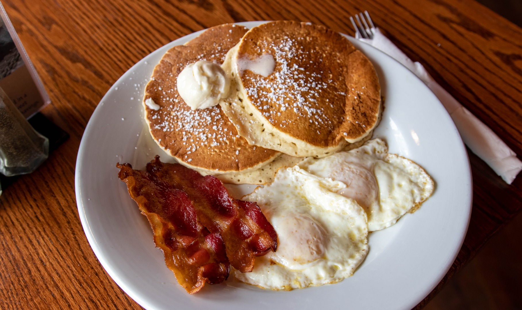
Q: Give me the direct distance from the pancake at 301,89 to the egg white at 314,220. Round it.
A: 11cm.
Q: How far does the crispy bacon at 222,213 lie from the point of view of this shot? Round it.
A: 33cm.
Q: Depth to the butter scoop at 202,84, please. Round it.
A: 34cm.
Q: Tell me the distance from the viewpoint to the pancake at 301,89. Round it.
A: 36cm.
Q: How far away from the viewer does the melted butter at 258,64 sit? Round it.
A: 37cm.
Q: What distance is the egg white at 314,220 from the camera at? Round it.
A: 32cm.
